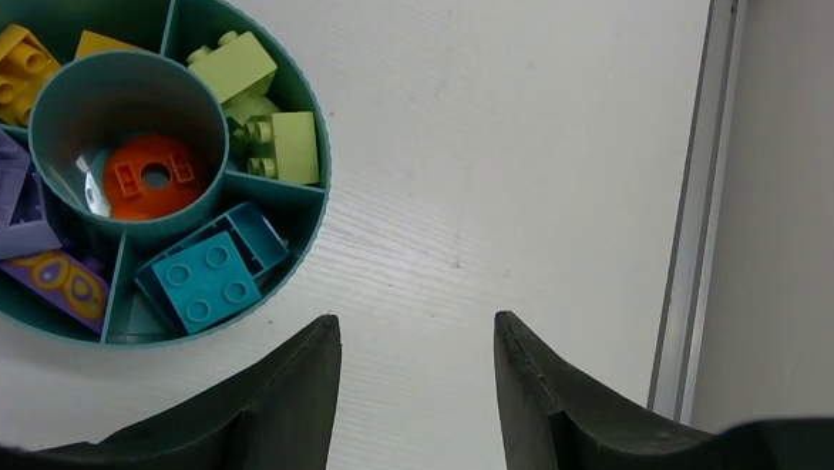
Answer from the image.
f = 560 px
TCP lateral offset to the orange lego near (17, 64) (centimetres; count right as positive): -15.2
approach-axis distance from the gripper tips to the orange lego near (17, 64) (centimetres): 10.9
